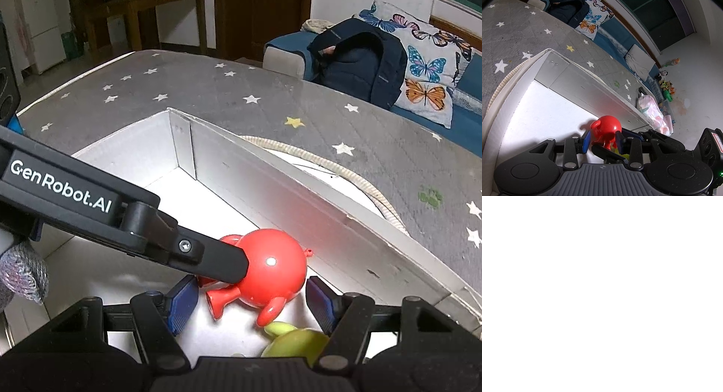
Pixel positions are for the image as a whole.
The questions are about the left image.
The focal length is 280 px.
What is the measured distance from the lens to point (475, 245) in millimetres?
204

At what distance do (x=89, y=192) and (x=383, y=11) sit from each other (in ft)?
5.54

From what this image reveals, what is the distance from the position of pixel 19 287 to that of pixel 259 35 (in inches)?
100.65

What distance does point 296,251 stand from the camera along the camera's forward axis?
0.14 metres

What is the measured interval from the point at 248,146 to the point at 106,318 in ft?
0.47

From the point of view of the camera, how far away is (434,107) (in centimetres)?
102.6

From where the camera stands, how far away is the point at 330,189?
15.9cm

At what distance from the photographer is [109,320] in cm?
7.9

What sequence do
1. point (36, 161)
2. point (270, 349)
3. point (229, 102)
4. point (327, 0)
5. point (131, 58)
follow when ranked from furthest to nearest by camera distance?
1. point (327, 0)
2. point (131, 58)
3. point (229, 102)
4. point (270, 349)
5. point (36, 161)

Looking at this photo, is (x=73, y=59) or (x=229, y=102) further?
(x=73, y=59)

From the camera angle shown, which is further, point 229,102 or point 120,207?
point 229,102

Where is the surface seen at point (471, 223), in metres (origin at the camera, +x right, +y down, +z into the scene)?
(0.249, 0.026, 0.223)

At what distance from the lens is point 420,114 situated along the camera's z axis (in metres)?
1.05

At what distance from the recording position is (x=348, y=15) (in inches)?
56.95

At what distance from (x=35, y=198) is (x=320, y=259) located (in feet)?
0.55

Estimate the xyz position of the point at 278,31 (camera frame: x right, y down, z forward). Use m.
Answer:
(0.300, -1.383, 2.016)

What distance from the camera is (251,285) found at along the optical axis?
0.13 meters
